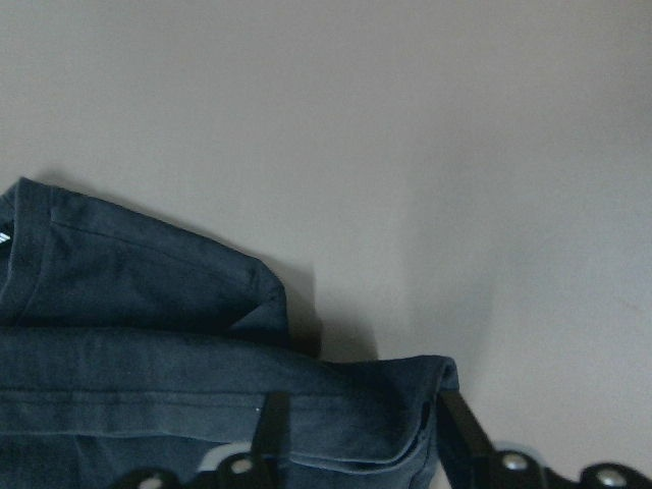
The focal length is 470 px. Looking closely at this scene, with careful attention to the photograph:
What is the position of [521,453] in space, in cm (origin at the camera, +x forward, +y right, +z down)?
(10.8, 4.5, 4.8)

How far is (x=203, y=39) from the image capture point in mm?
262

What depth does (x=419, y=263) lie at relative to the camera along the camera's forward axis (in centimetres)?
23.1

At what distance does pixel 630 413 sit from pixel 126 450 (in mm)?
234

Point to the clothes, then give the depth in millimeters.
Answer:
(154, 307), 237 millimeters

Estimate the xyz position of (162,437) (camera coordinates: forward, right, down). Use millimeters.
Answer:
(220, -77, 91)

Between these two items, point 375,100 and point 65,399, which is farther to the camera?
point 375,100

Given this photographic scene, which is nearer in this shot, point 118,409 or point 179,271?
point 118,409

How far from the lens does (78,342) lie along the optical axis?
221 millimetres

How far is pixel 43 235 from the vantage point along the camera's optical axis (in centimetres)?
23.9

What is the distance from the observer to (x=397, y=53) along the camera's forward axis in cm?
24.8

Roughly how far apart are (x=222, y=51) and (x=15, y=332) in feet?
0.588

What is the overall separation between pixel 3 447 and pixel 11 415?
2.7 cm

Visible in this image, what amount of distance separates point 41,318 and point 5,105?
0.421ft

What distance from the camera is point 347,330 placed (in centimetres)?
23.1

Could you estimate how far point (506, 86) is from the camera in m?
0.239

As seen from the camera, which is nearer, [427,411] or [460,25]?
[427,411]

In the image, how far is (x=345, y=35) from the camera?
253 millimetres
